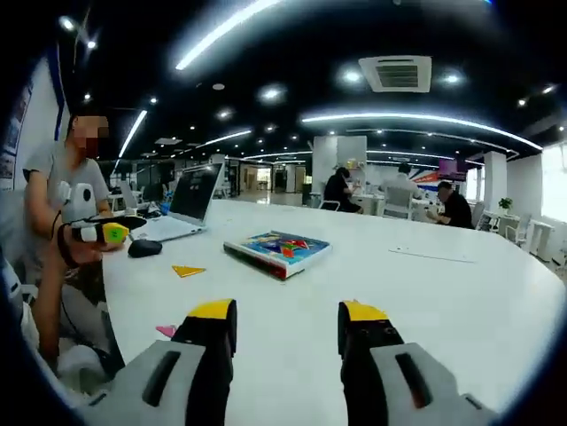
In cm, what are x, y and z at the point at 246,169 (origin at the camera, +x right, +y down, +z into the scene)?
(-112.4, -127.5, 512.5)

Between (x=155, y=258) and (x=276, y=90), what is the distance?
122.47 inches

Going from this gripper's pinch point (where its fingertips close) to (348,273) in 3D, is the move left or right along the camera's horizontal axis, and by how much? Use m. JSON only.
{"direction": "right", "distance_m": 0.147}

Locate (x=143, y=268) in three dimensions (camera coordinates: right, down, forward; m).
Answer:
(-0.381, 0.142, 0.375)

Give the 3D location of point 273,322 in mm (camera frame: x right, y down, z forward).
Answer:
(-21, 174, 266)

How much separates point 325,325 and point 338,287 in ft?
0.428

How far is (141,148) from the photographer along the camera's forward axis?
4.418m

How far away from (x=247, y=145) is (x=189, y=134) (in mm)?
1775

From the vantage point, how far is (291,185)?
16.911 ft

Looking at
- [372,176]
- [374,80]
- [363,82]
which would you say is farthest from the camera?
[372,176]

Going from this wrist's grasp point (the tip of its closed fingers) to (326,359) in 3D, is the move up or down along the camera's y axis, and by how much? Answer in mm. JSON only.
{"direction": "down", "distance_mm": 136}

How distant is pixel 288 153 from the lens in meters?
5.208

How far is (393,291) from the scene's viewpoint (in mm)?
340

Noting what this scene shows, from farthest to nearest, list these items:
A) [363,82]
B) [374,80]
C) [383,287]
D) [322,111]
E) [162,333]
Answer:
[322,111], [363,82], [374,80], [383,287], [162,333]

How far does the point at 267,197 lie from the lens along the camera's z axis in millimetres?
5021

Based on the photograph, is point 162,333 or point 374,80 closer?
point 162,333

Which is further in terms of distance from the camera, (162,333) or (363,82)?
(363,82)

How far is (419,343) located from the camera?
0.589 ft

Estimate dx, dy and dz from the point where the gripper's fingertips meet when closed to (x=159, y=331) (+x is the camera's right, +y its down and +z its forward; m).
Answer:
(-0.210, 0.126, 0.070)

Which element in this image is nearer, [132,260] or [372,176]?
[132,260]

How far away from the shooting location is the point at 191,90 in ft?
8.145

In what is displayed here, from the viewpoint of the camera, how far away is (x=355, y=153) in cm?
378.1

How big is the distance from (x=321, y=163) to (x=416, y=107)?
251.0 centimetres

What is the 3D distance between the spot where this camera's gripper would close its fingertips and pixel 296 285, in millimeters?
282

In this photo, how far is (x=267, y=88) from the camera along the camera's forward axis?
2.572m

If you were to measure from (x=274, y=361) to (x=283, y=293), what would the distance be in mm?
175

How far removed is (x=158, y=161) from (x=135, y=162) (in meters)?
0.988
